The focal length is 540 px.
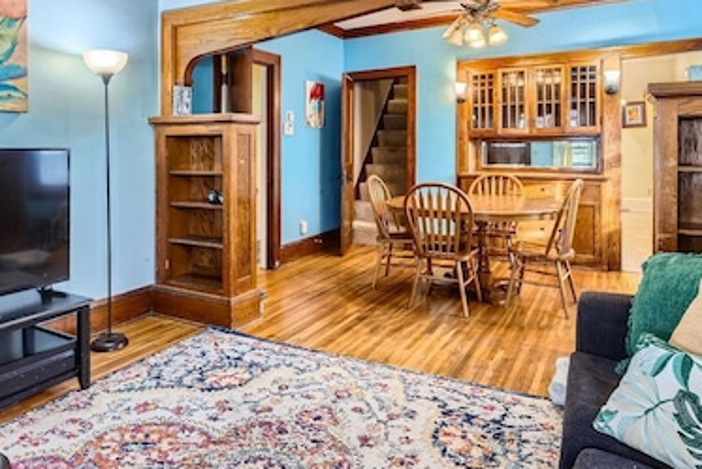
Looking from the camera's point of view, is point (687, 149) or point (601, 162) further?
point (601, 162)

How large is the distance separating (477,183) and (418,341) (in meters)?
2.47

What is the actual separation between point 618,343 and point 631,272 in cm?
378

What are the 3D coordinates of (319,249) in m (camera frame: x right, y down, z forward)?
(-0.40, 0.15, 6.43)

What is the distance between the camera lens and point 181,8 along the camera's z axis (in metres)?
3.69

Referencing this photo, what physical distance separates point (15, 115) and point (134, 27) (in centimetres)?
110

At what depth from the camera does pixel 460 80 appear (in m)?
5.86

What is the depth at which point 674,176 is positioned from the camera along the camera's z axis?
233cm

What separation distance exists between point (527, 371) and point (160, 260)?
257 centimetres

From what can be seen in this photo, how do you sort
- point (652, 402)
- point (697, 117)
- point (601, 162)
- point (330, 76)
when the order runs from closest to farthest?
point (652, 402), point (697, 117), point (601, 162), point (330, 76)

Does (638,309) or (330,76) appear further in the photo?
(330,76)

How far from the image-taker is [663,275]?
195 centimetres

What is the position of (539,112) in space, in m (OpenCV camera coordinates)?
(1.94, -1.29, 5.61)

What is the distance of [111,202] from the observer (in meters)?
3.58

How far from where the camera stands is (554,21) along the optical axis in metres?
5.42

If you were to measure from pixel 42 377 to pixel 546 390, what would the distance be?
2.41 m

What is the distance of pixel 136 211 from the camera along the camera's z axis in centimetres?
379

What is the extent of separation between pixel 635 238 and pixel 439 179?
2854 mm

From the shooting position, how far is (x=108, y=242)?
3.53 metres

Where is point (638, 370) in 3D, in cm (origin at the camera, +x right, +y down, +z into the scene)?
(78, 36, 159)

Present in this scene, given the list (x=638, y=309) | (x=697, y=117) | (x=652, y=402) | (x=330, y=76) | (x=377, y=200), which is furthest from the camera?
(x=330, y=76)

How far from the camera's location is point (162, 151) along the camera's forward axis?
12.6 feet

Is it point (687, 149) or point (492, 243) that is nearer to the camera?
point (687, 149)
